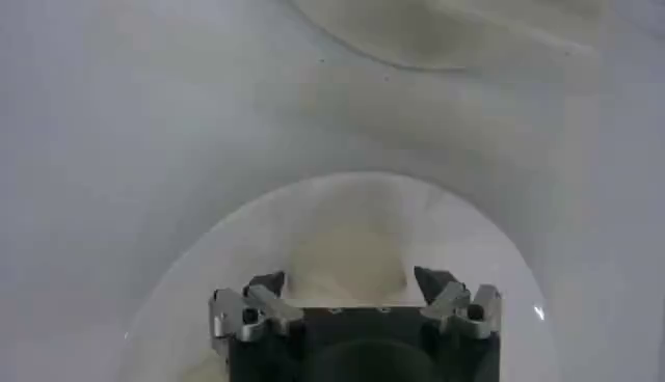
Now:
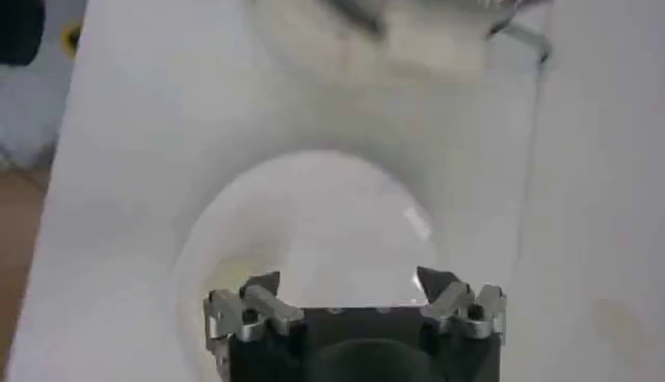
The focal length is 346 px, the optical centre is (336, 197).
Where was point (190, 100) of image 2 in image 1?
[143, 99]
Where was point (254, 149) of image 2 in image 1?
[249, 178]
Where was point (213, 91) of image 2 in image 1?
[181, 85]
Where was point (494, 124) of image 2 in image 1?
[616, 126]
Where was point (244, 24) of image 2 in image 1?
out of view
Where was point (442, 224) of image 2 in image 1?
[545, 284]
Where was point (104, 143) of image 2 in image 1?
out of view
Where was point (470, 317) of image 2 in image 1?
on the gripper
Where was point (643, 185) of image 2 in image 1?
out of view
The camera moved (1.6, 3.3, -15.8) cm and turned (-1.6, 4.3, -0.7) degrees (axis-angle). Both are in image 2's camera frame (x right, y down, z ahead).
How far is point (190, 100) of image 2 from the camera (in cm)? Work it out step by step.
Same point in image 1: (143, 99)
Lens distortion: small
Corrected for the turn = (143, 99) rotated by (1.6, -4.3, 0.7) degrees = (107, 81)
Disparity in x = 107 − 190 = -83 px
Pixels from centre = 107 − 336 = -229 px
Depth = (focal length × move right − pixels from centre × move ahead) / disparity = (346 × 1.6 − (-229) × (-15.8)) / (-83) = (553.6 − 3618.2) / (-83) = -3064.6 / (-83) = 36.9 cm
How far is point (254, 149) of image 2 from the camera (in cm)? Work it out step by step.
Same point in image 1: (249, 178)
Lens distortion: small
Corrected for the turn = (249, 178) rotated by (1.6, -4.3, 0.7) degrees = (221, 167)
Disparity in x = 221 − 254 = -33 px
Pixels from centre = 221 − 336 = -115 px
Depth = (focal length × move right − pixels from centre × move ahead) / disparity = (346 × 1.6 − (-115) × (-15.8)) / (-33) = (553.6 − 1817) / (-33) = -1263.4 / (-33) = 38.3 cm
